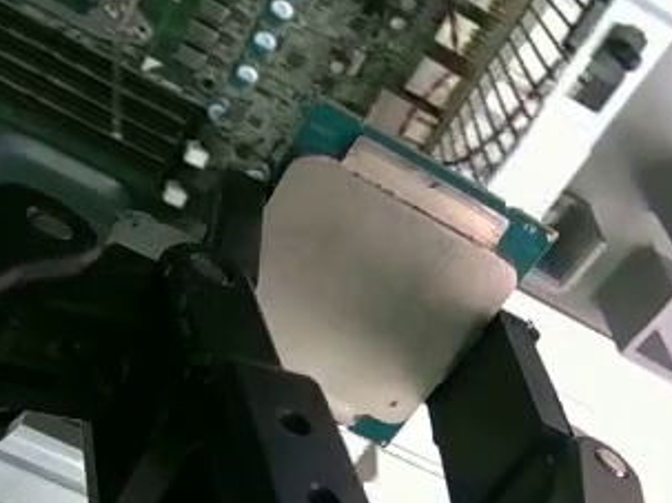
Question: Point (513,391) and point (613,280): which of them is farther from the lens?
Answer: point (613,280)

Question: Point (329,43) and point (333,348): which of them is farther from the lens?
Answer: point (329,43)

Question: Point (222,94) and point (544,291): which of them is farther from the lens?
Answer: point (544,291)

